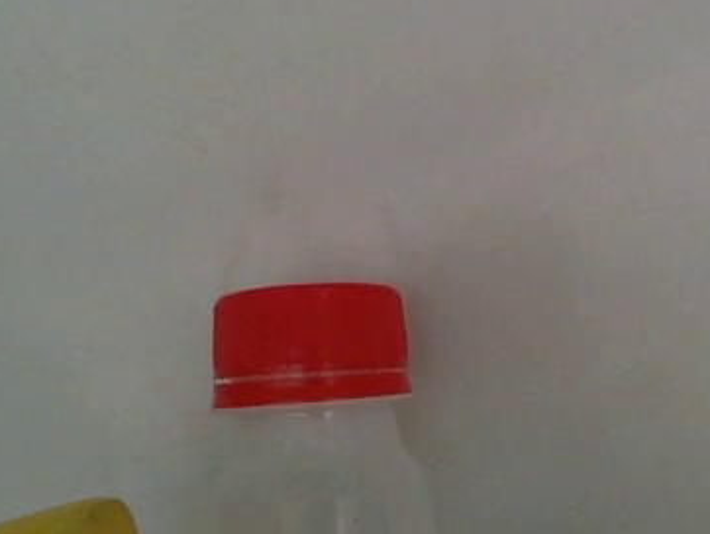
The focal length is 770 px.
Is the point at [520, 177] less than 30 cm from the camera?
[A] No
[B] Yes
B
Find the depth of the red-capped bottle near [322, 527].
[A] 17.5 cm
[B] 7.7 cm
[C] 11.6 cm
C
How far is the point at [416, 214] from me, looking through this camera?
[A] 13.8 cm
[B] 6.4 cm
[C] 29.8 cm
A
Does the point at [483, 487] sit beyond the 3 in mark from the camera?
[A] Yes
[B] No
A
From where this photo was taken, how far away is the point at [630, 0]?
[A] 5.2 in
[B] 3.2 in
A
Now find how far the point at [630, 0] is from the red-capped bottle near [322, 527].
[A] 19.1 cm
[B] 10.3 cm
B
